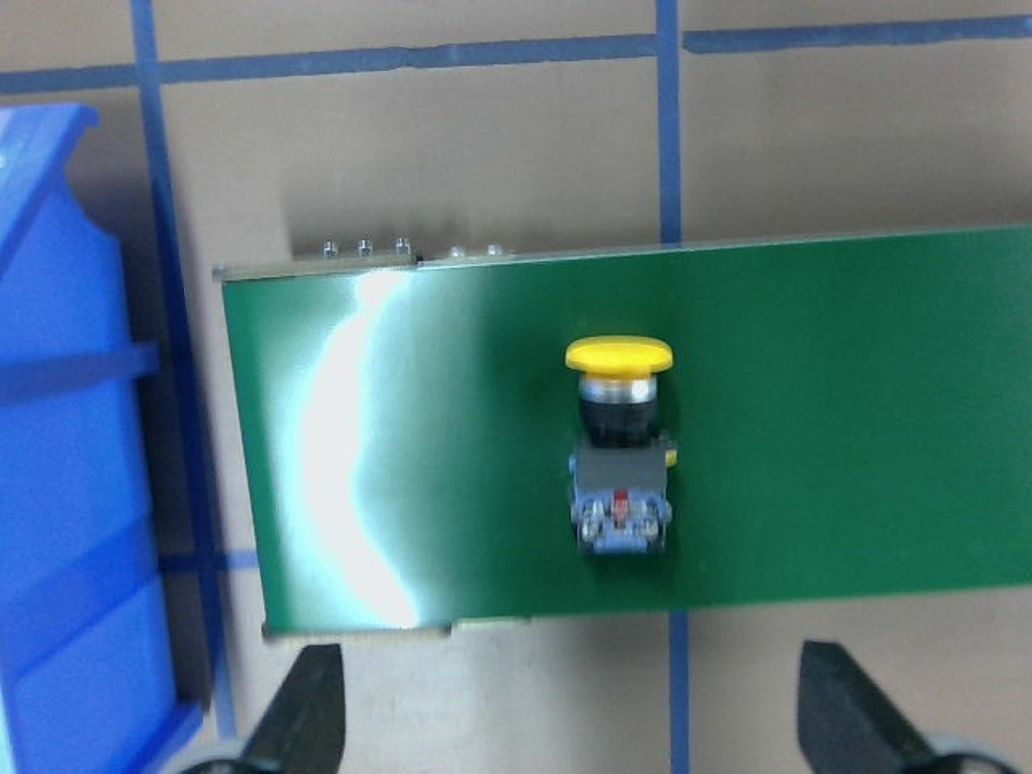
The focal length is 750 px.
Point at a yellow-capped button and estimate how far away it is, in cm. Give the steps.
Location: (600, 355)
Opposite edges: (566, 357), (671, 357)
Apparent size = 671 - 566 = 105 px
Actual size ≈ 4.1 cm
Depth = focal length · actual size / apparent size = 750 · 4.1 / 105 = 29.3 cm
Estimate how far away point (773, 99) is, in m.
0.35
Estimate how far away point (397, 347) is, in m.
0.30
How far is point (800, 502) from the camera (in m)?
0.31
